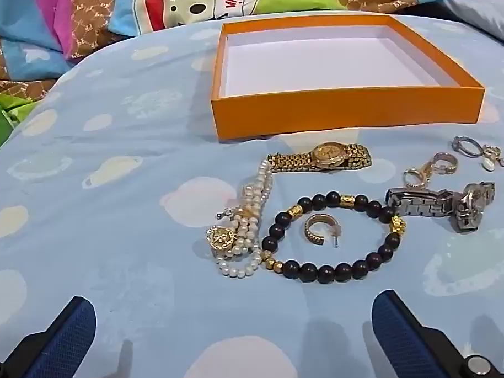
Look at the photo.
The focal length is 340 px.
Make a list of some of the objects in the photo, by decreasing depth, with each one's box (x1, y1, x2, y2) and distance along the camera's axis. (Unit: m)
1. orange box: [211, 13, 485, 140], 0.298 m
2. gold wristwatch: [267, 142, 372, 172], 0.199 m
3. silver ring: [431, 152, 459, 174], 0.186 m
4. gold bangle: [304, 213, 341, 247], 0.160 m
5. pearl bracelet: [206, 159, 272, 278], 0.157 m
6. silver wristwatch: [385, 182, 495, 231], 0.142 m

